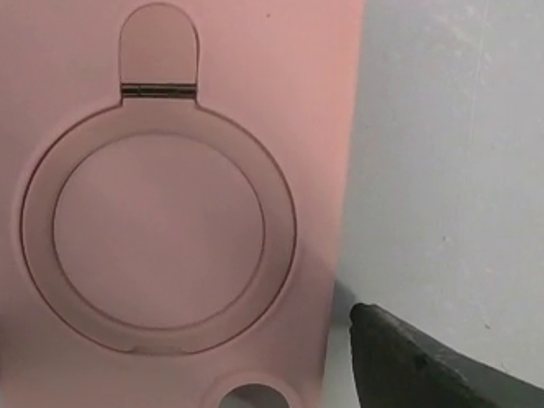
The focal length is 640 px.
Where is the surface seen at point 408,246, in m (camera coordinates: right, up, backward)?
(0.031, -0.010, -0.150)

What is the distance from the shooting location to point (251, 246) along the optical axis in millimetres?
127

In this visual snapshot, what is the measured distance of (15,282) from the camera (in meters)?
0.12

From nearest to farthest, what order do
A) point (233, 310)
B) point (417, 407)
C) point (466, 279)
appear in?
point (417, 407) → point (233, 310) → point (466, 279)

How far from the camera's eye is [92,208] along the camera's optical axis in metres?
0.12

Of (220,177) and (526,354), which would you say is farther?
(526,354)

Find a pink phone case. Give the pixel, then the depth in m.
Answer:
[166, 40], 0.113 m

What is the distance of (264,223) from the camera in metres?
0.13

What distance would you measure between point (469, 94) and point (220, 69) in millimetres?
57

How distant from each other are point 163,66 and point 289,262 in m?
0.04

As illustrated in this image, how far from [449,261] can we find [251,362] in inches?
2.04

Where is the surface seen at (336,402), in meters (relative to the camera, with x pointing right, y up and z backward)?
(0.016, -0.049, -0.159)

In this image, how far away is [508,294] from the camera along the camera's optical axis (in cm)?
15.5

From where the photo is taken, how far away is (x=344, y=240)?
0.488 feet

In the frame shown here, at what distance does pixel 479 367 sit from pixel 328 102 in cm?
5.3

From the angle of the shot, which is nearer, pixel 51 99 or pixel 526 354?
pixel 51 99

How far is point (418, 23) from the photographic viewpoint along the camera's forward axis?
138 mm

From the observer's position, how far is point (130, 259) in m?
0.12
